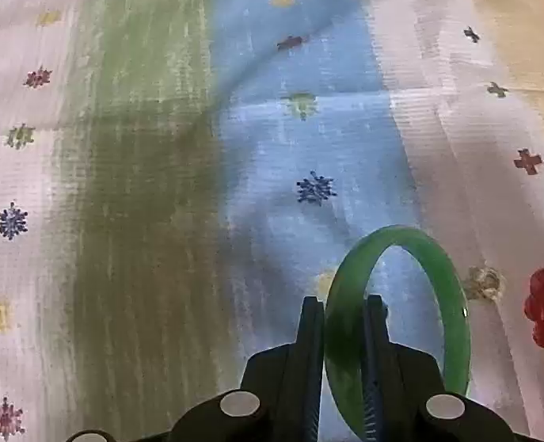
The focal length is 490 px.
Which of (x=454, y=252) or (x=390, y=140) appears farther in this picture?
(x=390, y=140)

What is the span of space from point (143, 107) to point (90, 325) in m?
0.144

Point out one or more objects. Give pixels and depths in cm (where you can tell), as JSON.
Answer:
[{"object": "striped cloth", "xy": [174, 69], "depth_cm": 32.0}, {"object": "green bangle", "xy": [451, 299]}]

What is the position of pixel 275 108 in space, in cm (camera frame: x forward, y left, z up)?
(30.5, -0.2, 7.1)

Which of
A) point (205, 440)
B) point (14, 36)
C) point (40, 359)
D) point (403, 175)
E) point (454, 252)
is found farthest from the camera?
point (14, 36)

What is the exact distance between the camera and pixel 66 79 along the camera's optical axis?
315 millimetres

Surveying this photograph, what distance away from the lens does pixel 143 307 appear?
25.0cm

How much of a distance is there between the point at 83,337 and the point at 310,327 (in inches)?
6.88

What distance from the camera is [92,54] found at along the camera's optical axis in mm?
325

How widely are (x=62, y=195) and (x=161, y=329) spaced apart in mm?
104

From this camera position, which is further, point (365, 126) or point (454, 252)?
point (365, 126)

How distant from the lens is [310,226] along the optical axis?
0.895 feet

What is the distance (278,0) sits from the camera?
352 millimetres

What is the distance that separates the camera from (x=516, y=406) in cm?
22.7

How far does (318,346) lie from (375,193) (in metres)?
0.190

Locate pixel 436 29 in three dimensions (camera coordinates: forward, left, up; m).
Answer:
(0.336, -0.123, 0.146)

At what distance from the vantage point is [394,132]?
297 millimetres

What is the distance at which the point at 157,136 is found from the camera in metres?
0.297
